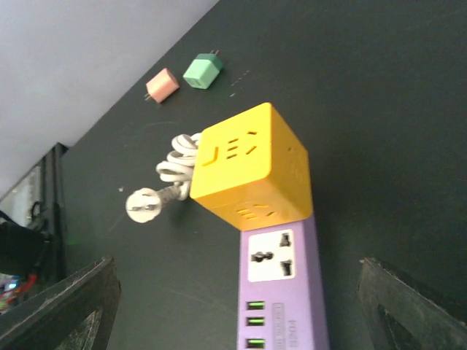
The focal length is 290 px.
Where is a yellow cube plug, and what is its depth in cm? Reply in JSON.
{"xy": [252, 174], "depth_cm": 15.8}
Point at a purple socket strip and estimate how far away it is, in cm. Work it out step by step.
Pixel: (281, 305)
Edge pixels: (239, 282), (321, 282)
Size in pixels = 321 - 239 = 82 px
Real size ≈ 5.4 cm
Depth = focal length · real size / size in pixels = 290 · 5.4 / 82 = 19.1 cm
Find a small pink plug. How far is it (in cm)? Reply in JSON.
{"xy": [161, 87], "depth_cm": 44.6}
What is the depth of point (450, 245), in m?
0.171
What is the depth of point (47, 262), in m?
0.379
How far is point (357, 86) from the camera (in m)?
0.269
